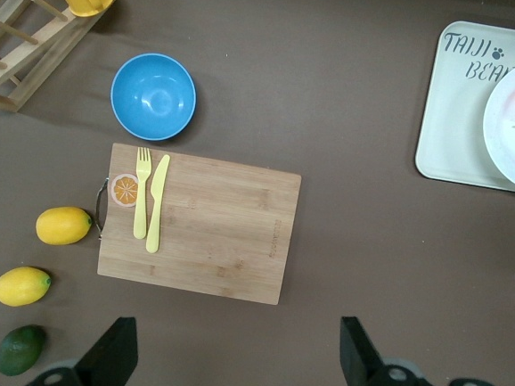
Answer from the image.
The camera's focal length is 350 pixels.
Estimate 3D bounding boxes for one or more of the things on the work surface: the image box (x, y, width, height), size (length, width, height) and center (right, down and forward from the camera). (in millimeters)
- yellow lemon: [36, 207, 57, 38], [79, 60, 55], [-325, 55, 595] mm
- blue bowl: [110, 53, 86, 88], [134, 131, 46], [-168, -156, 578] mm

